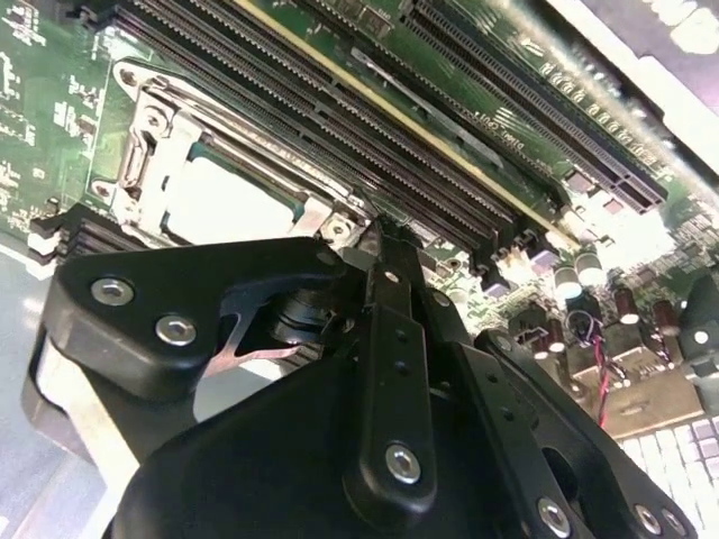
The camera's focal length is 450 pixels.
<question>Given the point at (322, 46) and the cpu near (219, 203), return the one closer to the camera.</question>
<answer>The point at (322, 46) is nearer.</answer>
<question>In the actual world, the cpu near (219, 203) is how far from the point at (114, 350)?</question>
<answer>Just about 99 mm.</answer>
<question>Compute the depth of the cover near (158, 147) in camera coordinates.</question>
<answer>Depth: 147 mm.</answer>
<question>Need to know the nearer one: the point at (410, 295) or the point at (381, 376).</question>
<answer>The point at (381, 376) sits closer.</answer>
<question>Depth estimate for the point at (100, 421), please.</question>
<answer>That's 66 mm.</answer>
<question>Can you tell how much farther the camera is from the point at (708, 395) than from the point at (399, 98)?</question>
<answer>Close to 30 mm.</answer>
